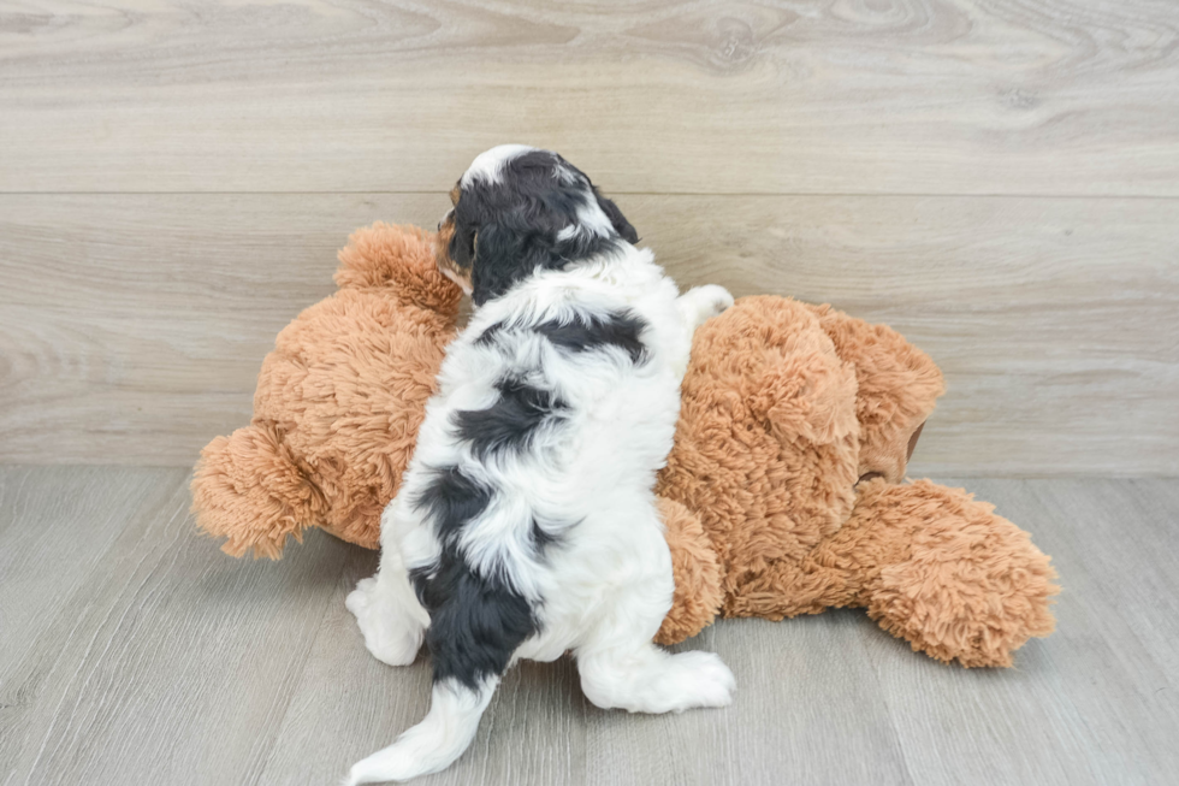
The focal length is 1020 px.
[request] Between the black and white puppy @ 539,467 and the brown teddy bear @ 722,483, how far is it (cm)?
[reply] 12.9 cm
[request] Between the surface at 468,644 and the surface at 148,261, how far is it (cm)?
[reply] 40.5 cm
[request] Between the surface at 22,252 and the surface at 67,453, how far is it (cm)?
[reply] 17.1 cm
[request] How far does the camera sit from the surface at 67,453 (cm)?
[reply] 81.2 cm
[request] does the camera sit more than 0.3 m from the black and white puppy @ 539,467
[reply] yes
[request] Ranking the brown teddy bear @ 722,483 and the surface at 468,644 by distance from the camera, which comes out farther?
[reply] the brown teddy bear @ 722,483
